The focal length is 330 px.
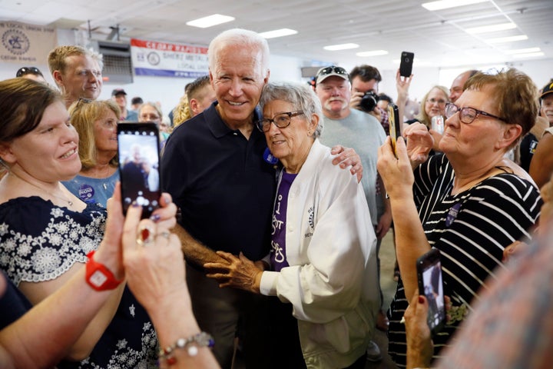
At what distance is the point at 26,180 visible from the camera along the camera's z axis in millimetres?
974

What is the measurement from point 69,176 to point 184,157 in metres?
0.55

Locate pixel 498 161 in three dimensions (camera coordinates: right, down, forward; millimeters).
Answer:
(759, -80, 1123)

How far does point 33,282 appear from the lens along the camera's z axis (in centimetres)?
84

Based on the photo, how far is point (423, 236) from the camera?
104cm

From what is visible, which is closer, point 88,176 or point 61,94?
point 61,94

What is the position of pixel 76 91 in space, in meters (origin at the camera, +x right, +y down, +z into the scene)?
(-1.53, -0.71, 2.50)

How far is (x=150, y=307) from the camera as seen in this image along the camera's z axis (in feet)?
2.06

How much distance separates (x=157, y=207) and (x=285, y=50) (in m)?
11.7

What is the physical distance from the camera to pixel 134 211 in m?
0.69

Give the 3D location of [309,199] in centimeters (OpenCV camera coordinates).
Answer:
(14, 6, 137)

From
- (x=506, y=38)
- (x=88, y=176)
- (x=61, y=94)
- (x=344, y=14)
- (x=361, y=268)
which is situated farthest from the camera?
(x=506, y=38)

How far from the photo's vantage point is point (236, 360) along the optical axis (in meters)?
2.26

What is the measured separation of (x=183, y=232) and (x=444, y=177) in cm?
117

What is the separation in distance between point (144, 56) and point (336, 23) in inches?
197

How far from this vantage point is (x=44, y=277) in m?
0.85

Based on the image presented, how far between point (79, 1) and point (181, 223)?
5.79 metres

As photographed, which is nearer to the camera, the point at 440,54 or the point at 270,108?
the point at 270,108

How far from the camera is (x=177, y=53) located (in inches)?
368

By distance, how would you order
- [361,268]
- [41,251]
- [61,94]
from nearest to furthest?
[41,251] < [61,94] < [361,268]

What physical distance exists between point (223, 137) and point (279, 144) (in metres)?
0.29

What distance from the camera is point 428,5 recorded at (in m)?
6.41

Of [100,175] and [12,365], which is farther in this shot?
[100,175]
